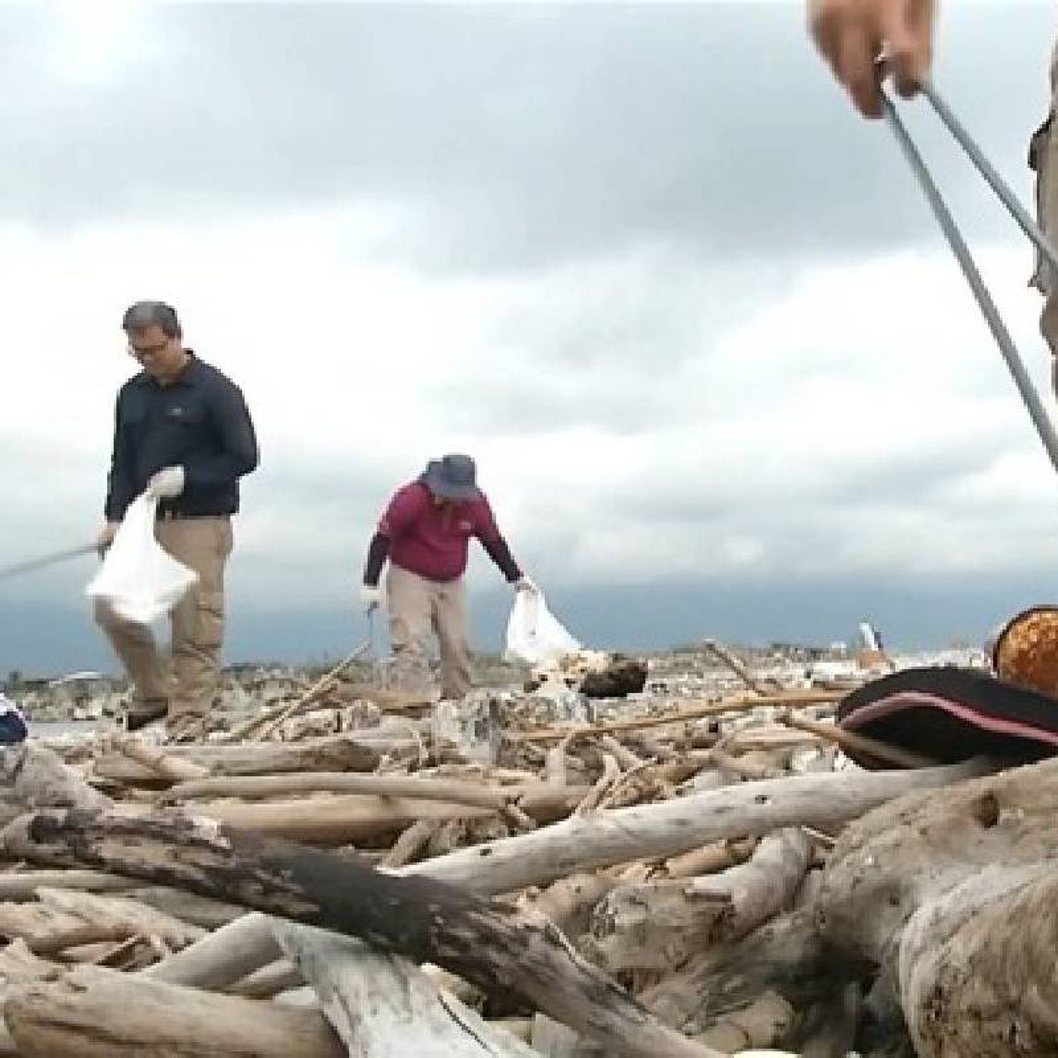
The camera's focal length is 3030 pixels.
The photo places the driftwood log seen at x=593, y=852 at a depth of 7 ft.
